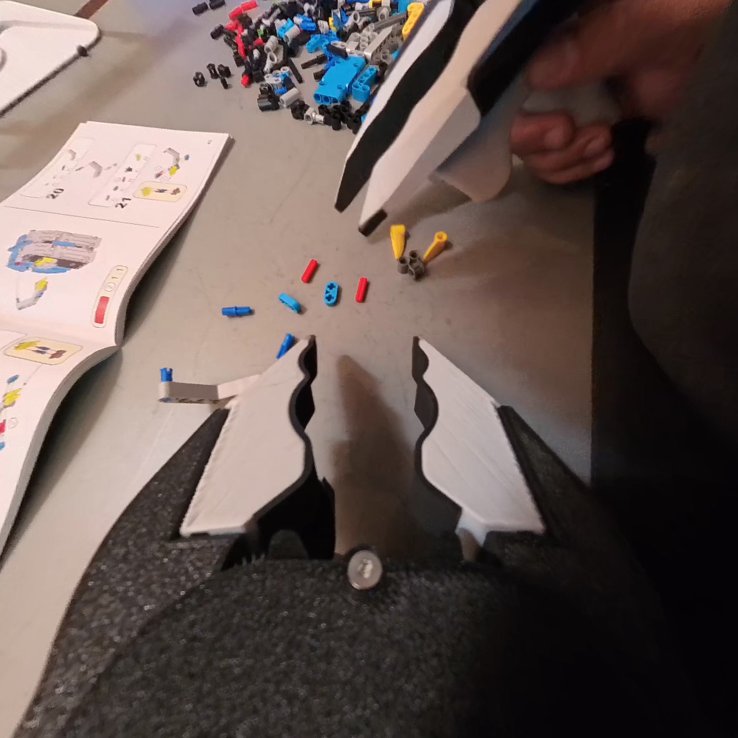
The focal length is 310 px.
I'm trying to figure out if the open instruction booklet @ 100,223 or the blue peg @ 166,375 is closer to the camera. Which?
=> The blue peg
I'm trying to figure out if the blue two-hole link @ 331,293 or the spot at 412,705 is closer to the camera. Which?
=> The spot at 412,705
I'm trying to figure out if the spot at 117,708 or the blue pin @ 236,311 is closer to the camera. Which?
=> The spot at 117,708
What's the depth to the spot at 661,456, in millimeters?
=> 131 mm
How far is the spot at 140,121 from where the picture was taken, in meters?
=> 0.257 m
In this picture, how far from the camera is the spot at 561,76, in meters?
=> 0.130 m
